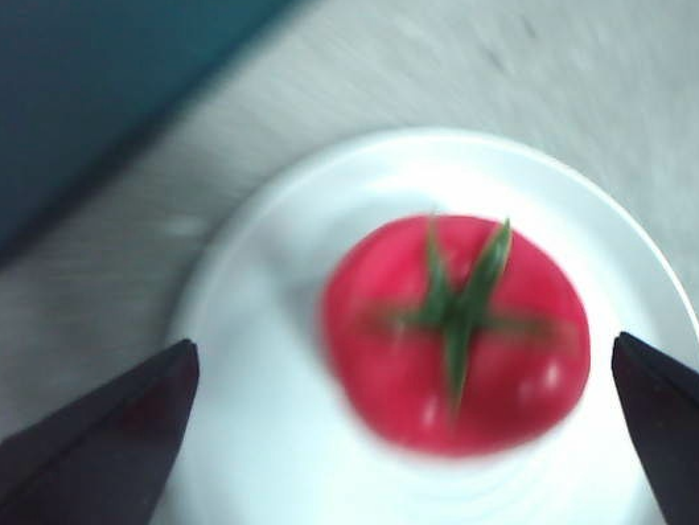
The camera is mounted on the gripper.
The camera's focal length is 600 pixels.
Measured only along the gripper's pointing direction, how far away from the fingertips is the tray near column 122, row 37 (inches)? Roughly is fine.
6in along the approach axis.
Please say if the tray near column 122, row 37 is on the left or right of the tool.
For the tray near column 122, row 37, it's left.
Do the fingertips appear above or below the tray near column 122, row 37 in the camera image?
In the camera image, the fingertips are below the tray near column 122, row 37.
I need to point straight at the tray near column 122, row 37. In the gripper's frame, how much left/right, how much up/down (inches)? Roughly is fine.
The gripper should go 5in to the left and 2in up.
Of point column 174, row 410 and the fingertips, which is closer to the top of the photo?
The fingertips are nearer the top of the photo than point column 174, row 410.
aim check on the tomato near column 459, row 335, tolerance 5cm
yes
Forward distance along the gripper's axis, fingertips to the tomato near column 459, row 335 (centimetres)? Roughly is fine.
4cm from the fingertips.
